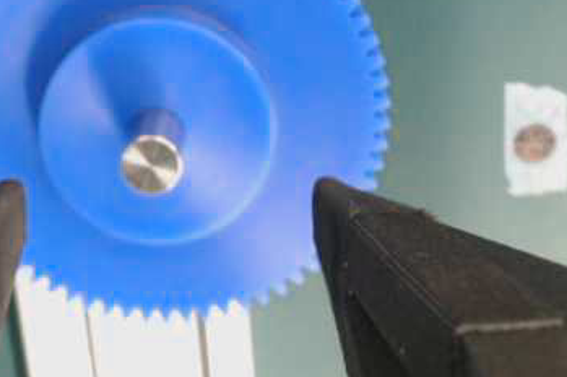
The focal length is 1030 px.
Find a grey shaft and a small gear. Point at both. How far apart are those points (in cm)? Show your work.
Grey shaft: at (155, 163), depth ≈ 20.7 cm
Small gear: at (161, 96), depth ≈ 22.2 cm
Difference across the image ≈ 1.4 cm
Depth difference = 22.2 − 20.7 = 1.5 cm
Total distance = √(difference across the image² + depth difference²) = √(1.4² + 1.5²) = 2.1 cm
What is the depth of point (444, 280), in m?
0.110
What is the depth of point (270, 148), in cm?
22.7
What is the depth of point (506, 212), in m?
0.296
